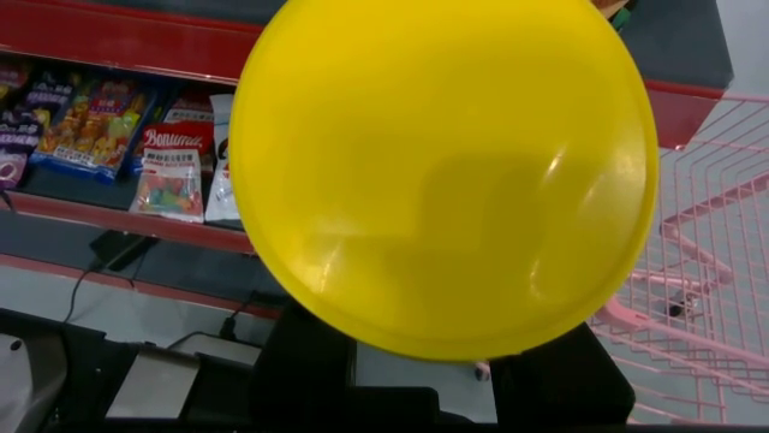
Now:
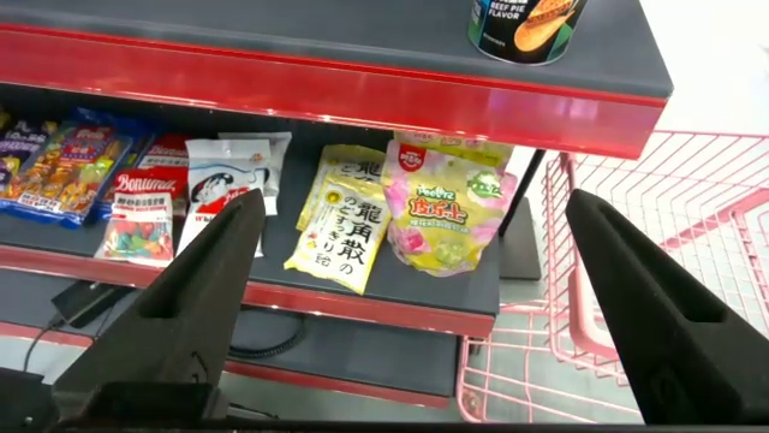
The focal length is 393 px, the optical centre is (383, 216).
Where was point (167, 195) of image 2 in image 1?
[195, 151]
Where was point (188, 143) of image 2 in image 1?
[212, 98]
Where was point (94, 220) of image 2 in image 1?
[126, 174]
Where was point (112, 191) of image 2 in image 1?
[141, 146]
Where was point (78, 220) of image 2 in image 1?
[111, 174]
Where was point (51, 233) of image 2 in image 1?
[86, 187]
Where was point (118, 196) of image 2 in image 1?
[147, 151]
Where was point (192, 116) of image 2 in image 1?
hidden
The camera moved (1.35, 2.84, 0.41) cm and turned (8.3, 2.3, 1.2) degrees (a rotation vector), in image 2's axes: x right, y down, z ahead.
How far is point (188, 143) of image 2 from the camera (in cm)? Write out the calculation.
Match in image 1: (212, 98)
Lens distortion: small
Without the rotation = (212, 98) rotated by (-8.3, -2.3, -1.2) degrees = (197, 160)
Disparity in y = 160 − 143 = 17 px
Pixels from centre = 160 − 216 = -56 px
Depth = (focal length × move down − pixels from centre × move ahead) / disparity = (393 × 2.84 − (-56) × 0.41) / 17 = (1116.12 − (-22.96)) / 17 = 1139.08 / 17 = 67.0 cm
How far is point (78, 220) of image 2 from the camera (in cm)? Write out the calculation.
Match in image 1: (111, 174)
Lens distortion: small
Without the rotation = (111, 174) rotated by (-8.3, -2.3, -1.2) degrees = (88, 237)
Disparity in y = 237 − 220 = 17 px
Pixels from centre = 237 − 216 = 21 px
Depth = (focal length × move down − pixels from centre × move ahead) / disparity = (393 × 2.84 − 21 × 0.41) / 17 = (1116.12 − 8.61) / 17 = 1107.51 / 17 = 65.1 cm
